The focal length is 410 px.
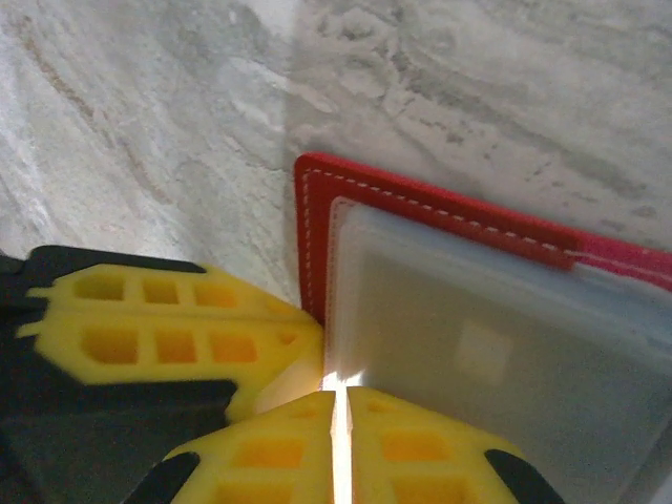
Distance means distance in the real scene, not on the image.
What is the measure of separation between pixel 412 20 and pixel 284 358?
0.231ft

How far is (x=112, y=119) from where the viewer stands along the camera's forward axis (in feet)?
0.50

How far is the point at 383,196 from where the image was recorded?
78 millimetres

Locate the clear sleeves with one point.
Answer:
(494,315)

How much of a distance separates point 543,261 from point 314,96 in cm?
5.6

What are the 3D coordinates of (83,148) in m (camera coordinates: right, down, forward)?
(-0.113, -0.046, 0.181)

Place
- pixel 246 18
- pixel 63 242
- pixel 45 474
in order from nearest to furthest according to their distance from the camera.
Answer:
1. pixel 45 474
2. pixel 246 18
3. pixel 63 242

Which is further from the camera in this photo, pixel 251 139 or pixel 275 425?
pixel 251 139

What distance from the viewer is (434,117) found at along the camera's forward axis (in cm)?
7.2

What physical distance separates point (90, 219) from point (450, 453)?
0.700ft

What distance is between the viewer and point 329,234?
0.09 metres

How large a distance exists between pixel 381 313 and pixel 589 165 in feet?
0.14

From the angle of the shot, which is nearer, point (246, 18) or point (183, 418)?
point (183, 418)

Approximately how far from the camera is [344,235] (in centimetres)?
8.3

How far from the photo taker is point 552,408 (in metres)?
0.07

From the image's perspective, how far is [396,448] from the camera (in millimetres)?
72

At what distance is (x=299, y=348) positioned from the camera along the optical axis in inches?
3.78

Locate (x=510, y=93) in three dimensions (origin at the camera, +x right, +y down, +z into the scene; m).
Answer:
(0.027, -0.024, 0.062)
